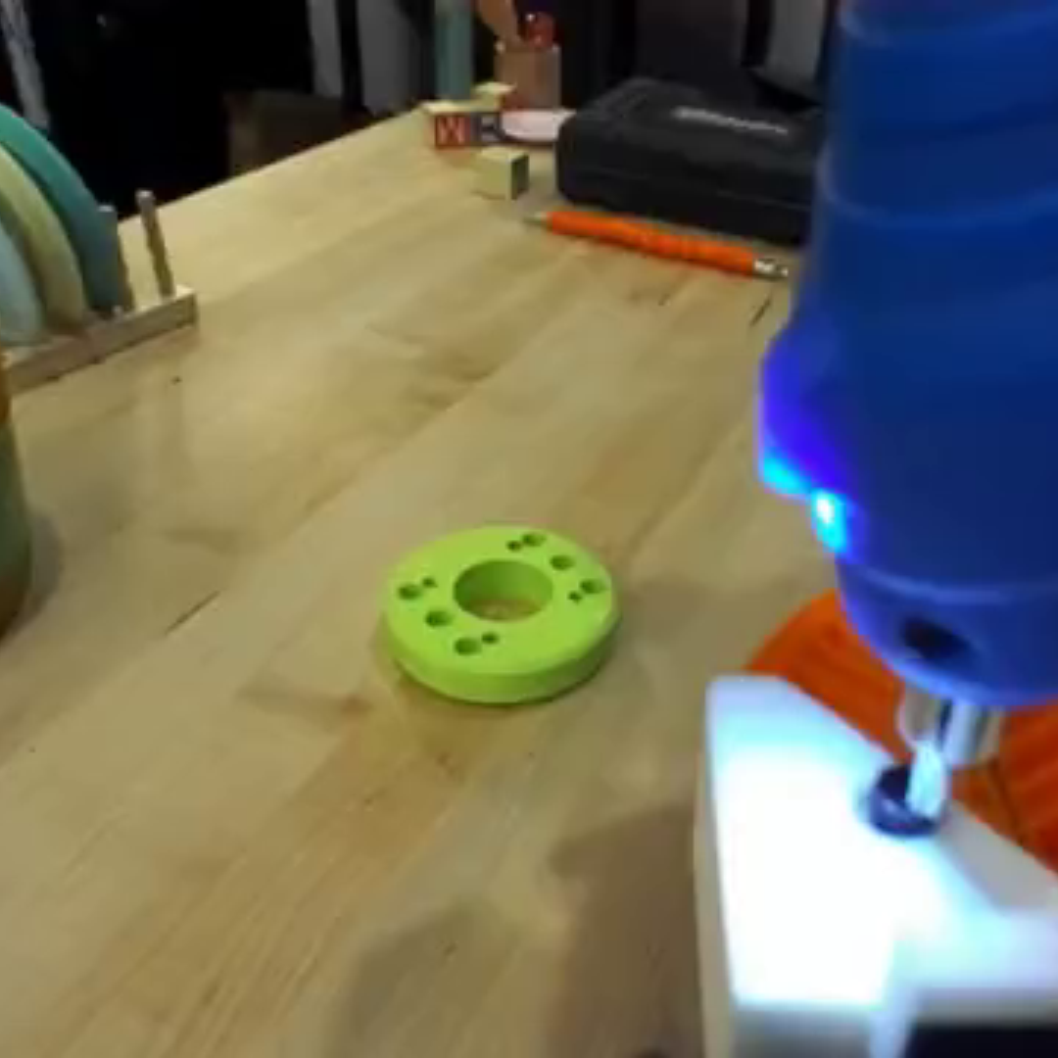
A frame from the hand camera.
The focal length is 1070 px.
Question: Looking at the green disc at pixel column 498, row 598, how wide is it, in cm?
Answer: About 8.6 centimeters.

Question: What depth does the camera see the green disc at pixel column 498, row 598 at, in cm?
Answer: About 42.6 centimeters.

